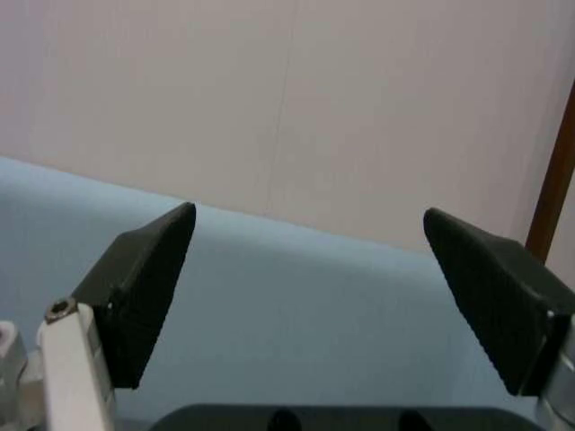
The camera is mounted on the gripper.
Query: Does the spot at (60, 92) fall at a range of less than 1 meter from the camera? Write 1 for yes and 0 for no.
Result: 1
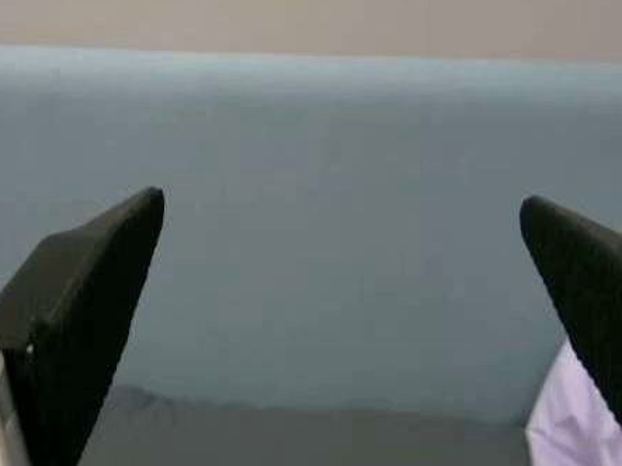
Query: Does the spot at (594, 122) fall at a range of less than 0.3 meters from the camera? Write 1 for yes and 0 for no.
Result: 0
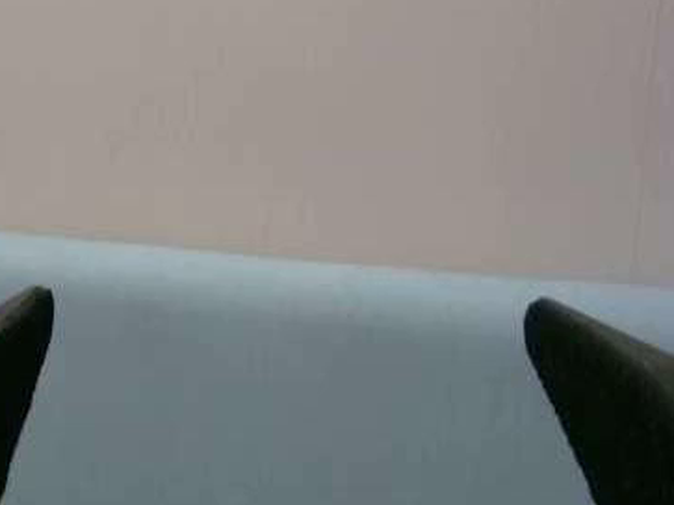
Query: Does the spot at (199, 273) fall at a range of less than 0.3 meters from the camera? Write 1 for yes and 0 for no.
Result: 0
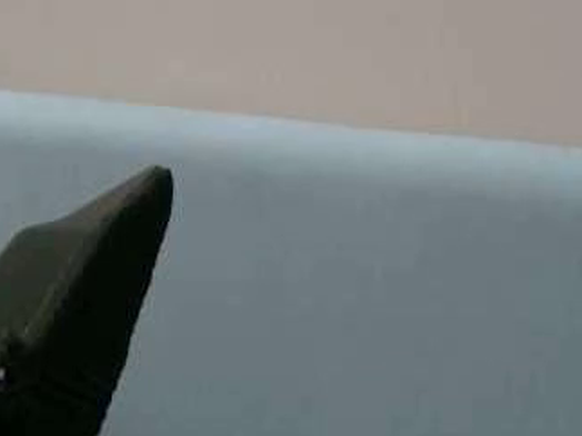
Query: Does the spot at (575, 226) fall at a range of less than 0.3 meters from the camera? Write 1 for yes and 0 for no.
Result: 0
